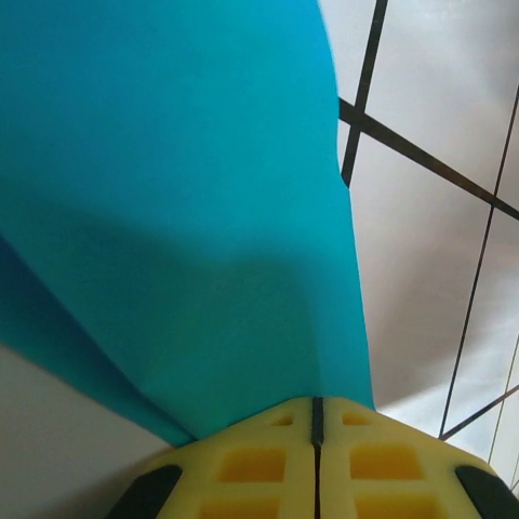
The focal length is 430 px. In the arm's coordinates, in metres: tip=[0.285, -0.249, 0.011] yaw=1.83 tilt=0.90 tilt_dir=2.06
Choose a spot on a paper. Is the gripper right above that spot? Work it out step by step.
Paper: at (161, 196)
Spot straight below the gripper: (303, 410)
Offset right in the picture ~ -0.030 m
Offset up in the picture ~ 0.050 m
Picture right, in the arm's axes = (cos(yaw), sin(yaw)) = (cos(1.83), sin(1.83)) = (-0.256, 0.967)
Picture up, in the arm's axes = (-sin(yaw), cos(yaw)) = (-0.967, -0.256)
Move = offset right * picture right + offset up * picture up = -0.030 * (-0.256, 0.967) + 0.050 * (-0.967, -0.256) = (-0.041, -0.042) m
Target = tip + move = (0.285, -0.249) + (-0.041, -0.042) = (0.244, -0.291) m
Distance to move = sqrt((-0.041)**2 + (-0.042)**2) = 0.059 m
Lined up (within 0.02 m)? 0.059 >= 0.02, so no
